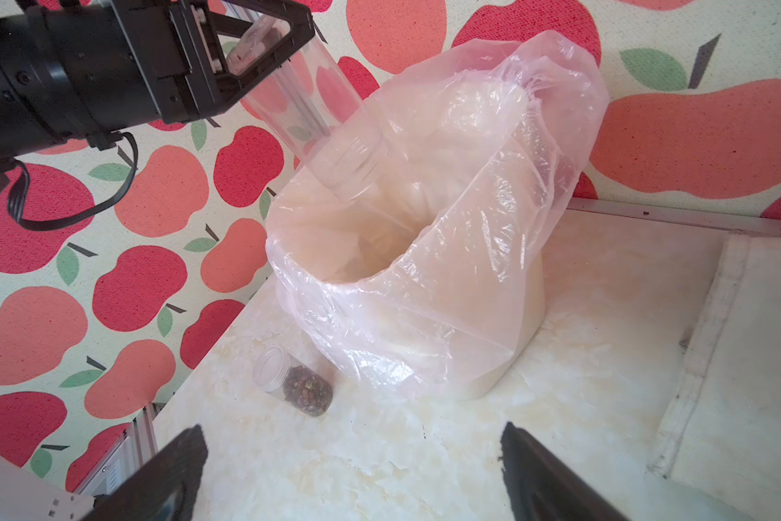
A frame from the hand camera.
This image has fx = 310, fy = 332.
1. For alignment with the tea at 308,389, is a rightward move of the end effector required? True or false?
false
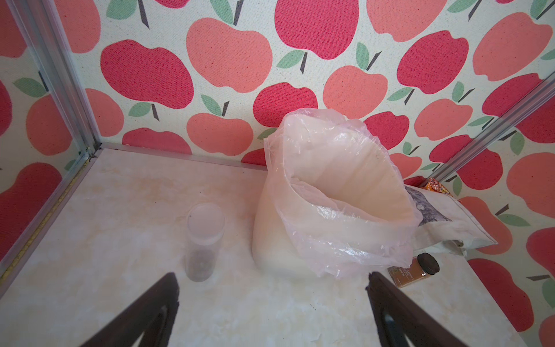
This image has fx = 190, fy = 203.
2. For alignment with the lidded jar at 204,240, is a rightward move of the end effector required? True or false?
false
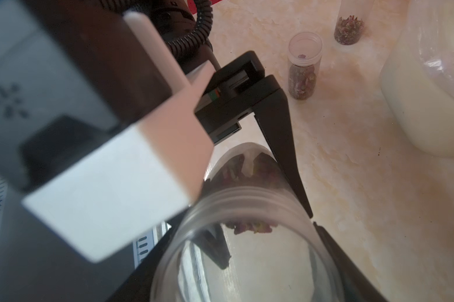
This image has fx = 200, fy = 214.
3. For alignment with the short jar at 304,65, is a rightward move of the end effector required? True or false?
true
